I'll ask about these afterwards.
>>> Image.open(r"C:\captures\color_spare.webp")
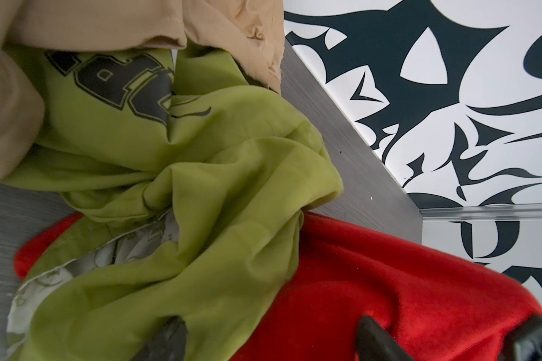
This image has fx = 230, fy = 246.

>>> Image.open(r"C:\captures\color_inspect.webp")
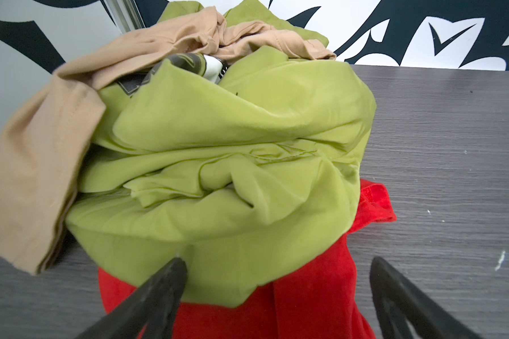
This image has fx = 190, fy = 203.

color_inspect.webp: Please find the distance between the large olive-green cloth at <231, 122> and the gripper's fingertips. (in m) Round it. Approx. 0.08 metres
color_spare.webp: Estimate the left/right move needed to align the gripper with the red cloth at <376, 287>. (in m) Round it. Right: 0.05 metres
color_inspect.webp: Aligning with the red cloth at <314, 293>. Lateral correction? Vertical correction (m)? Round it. Right: 0.03 metres / down: 0.04 metres
